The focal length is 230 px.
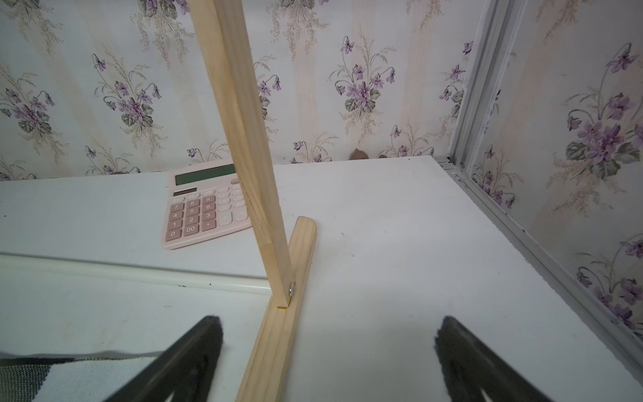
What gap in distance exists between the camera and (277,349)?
18.2 centimetres

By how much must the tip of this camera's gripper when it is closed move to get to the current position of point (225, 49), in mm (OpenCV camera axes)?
(-44, -112, 3)

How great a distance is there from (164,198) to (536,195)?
23.85 inches

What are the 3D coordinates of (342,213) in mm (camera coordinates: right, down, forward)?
(29, 19, 335)

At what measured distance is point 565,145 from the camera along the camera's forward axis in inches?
11.87

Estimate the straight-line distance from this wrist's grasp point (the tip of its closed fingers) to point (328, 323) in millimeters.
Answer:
127

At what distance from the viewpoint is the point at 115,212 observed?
0.370m

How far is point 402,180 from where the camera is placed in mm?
398

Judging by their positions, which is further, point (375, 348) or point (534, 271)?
point (534, 271)

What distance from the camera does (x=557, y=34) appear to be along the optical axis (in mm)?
303

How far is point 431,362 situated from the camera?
0.182 metres

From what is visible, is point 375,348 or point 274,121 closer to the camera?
point 375,348

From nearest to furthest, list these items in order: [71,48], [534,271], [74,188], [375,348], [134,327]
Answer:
[375,348] < [134,327] < [534,271] < [71,48] < [74,188]

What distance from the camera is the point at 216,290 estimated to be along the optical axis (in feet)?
0.788

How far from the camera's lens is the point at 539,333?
0.194 meters

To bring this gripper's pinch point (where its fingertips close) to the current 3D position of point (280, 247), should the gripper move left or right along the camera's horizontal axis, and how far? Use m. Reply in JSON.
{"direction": "left", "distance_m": 0.035}

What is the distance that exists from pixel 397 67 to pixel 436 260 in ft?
1.115

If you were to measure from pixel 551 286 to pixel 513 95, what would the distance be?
11.69 inches

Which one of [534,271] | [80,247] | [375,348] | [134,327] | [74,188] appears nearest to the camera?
[375,348]

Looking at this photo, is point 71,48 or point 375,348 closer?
point 375,348

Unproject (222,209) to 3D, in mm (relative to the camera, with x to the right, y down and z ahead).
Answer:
(-146, 13, 327)

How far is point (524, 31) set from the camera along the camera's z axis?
1.143 feet

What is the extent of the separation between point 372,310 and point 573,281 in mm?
276

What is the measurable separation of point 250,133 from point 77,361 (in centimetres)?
23.6

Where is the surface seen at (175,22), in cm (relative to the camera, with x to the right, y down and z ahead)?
(-25.4, -28.4, 38.5)

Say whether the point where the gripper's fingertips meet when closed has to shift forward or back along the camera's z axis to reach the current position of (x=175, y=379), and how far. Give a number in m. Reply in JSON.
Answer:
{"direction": "back", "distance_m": 0.026}

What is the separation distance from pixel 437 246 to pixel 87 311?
389 mm
